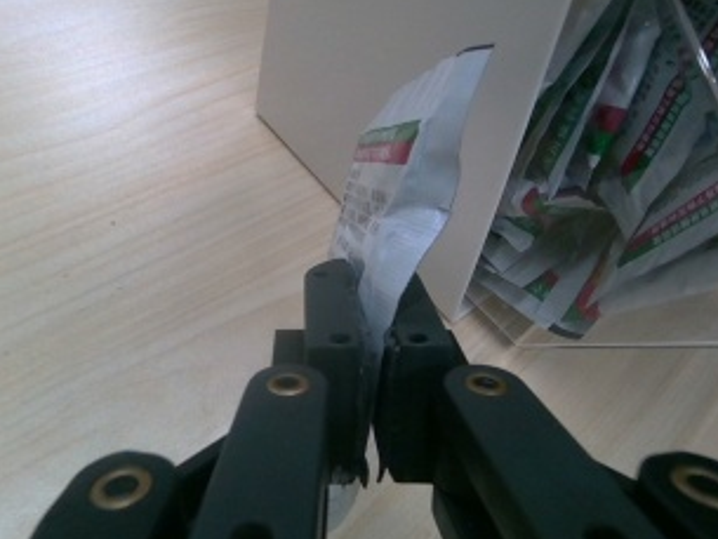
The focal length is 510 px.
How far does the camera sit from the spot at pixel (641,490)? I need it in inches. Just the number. 2.3
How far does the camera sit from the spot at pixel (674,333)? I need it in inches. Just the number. 8.5
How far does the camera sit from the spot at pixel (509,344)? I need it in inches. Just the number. 7.5
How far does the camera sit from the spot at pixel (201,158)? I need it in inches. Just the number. 7.8
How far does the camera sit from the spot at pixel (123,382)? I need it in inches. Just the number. 5.7
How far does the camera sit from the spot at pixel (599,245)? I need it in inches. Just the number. 6.3
